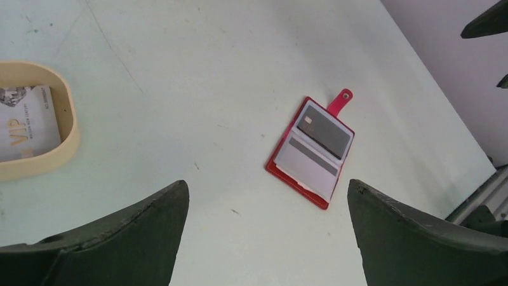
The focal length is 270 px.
Would the gripper still be short of the tan tray at (68,136) after advancing 16 centimetres in the direction it points?
a) No
b) Yes
Answer: a
Given the gripper's current pointing direction, how far ahead of the fingertips is the white card at (28,124)?
a) 21.9 centimetres
b) 46.0 centimetres
c) 10.4 centimetres
Answer: c
